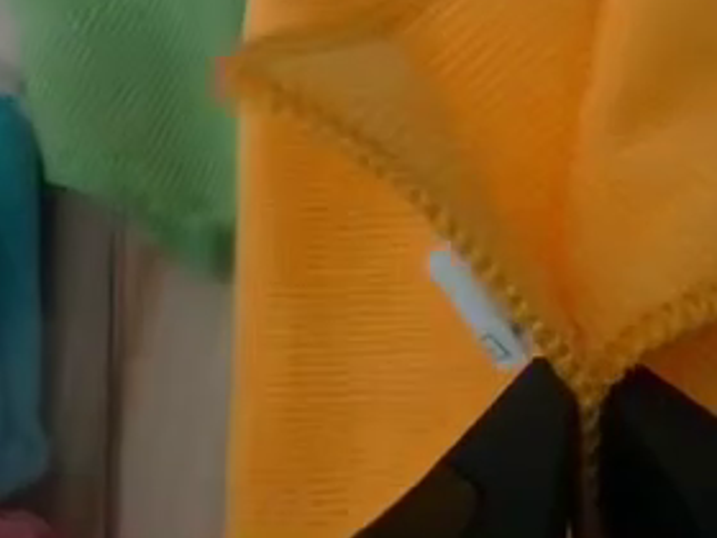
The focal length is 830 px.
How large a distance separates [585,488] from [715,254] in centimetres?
3.1

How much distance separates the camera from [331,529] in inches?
6.11

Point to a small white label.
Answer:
[480, 311]

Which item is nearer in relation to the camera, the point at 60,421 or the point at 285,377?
the point at 285,377

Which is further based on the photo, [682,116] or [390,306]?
[390,306]

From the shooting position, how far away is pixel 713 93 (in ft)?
0.362

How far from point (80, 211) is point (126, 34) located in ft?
0.161

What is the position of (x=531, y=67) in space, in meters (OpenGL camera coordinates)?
(0.027, 0.032, -0.127)

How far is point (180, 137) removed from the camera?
0.194m

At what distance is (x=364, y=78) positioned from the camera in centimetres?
13.3

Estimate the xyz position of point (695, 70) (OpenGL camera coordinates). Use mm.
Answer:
(48, 29, -112)

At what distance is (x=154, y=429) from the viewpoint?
19.4 cm

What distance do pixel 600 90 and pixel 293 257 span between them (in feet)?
0.219

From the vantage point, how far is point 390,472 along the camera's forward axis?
151 millimetres

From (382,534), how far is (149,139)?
149 millimetres

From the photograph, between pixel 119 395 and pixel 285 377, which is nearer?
pixel 285 377

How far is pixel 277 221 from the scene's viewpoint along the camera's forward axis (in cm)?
16.0

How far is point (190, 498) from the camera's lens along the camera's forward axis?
0.605 feet
